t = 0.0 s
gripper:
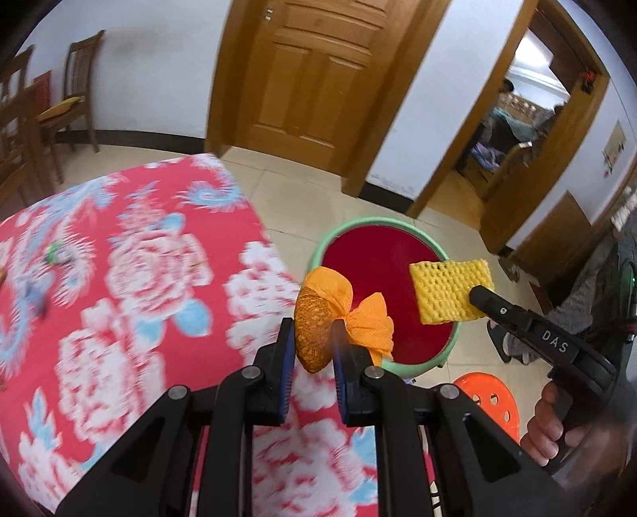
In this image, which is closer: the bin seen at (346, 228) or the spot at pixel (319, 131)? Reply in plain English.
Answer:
the bin seen at (346, 228)
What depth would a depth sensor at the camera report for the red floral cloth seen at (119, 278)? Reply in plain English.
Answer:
Somewhere near 18.5 cm.
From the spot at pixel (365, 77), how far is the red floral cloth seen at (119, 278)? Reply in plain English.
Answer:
144.9 cm
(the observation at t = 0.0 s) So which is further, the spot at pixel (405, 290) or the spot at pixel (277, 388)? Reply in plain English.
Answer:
Farther: the spot at pixel (405, 290)
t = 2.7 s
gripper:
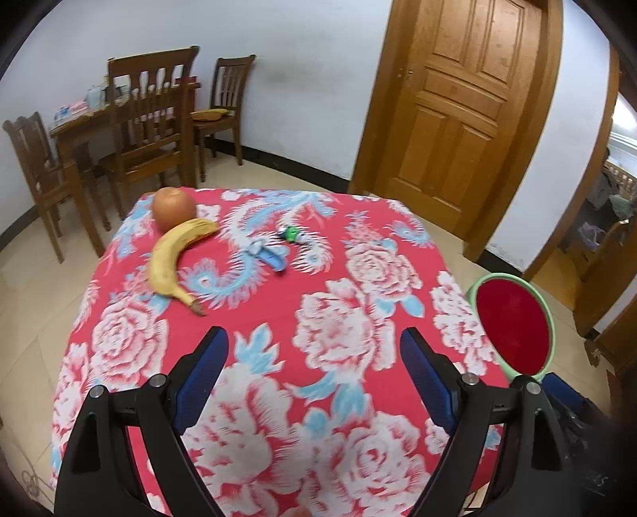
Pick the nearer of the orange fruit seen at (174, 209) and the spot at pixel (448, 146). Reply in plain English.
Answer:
The orange fruit seen at (174, 209), I think.
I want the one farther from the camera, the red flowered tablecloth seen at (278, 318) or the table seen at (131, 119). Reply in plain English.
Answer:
The table lies farther out.
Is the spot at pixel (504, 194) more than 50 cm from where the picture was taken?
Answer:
Yes.
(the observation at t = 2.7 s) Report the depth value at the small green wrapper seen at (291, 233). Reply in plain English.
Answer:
Close to 35.3 cm.
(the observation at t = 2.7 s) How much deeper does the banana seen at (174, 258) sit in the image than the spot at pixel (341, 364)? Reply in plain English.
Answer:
Around 3.7 cm deeper.
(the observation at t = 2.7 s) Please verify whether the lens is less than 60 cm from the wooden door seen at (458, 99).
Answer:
No.
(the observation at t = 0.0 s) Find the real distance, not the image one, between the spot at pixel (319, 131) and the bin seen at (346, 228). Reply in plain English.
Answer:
That's roughly 125.1 cm.
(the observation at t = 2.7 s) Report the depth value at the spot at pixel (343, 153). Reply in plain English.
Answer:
Somewhere near 147.3 cm.
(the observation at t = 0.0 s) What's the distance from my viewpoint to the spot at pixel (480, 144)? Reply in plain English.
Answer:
Close to 293.5 cm.
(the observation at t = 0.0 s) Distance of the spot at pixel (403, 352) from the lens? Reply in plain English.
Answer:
Depth: 42.8 cm.
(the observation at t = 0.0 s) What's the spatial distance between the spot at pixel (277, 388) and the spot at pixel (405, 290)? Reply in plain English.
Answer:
Somewhere around 42.6 cm.
